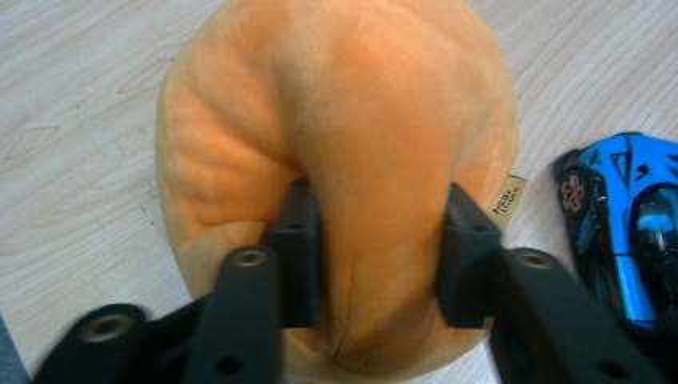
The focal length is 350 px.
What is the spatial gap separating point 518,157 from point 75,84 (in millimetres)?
267

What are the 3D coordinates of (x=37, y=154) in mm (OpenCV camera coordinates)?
(-174, -22, 198)

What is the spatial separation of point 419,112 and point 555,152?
0.14 metres

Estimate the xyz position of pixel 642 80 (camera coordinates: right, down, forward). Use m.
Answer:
(0.171, -0.063, 0.194)

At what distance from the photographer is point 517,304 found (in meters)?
0.06

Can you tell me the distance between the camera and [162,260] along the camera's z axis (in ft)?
0.56

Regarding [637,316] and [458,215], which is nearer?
[458,215]

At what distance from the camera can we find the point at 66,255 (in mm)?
174

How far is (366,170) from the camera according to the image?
0.258 ft

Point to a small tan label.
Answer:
[509,197]

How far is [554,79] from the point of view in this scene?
0.20 metres

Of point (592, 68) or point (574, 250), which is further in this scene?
point (592, 68)

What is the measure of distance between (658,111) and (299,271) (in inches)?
8.71

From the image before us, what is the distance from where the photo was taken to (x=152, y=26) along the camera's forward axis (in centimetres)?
23.2

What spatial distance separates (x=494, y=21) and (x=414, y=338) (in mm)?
209

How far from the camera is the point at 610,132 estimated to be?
7.22 inches

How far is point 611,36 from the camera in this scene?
208 mm

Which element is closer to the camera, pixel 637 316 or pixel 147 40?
pixel 637 316
